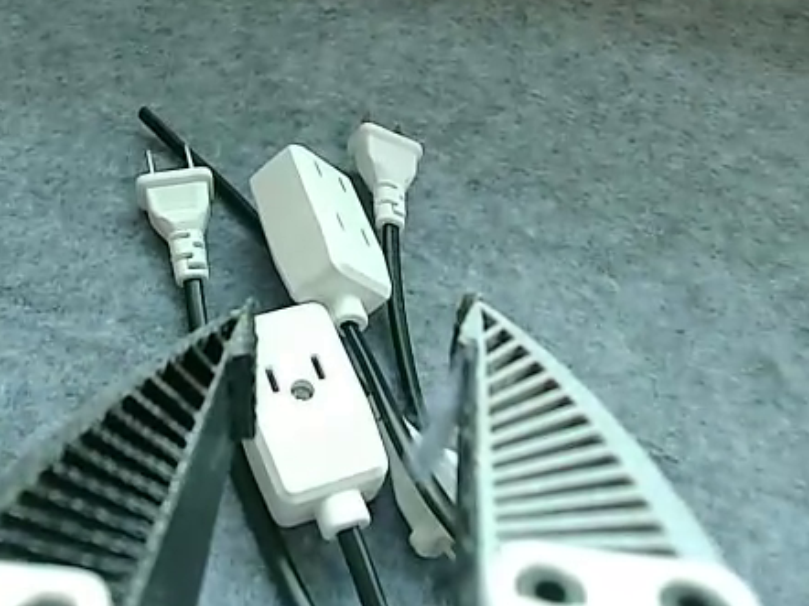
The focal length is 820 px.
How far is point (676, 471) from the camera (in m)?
0.206
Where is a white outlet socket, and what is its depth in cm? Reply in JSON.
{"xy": [306, 412], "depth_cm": 18.1}
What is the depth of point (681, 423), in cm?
21.5
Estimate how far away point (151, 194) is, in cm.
23.9
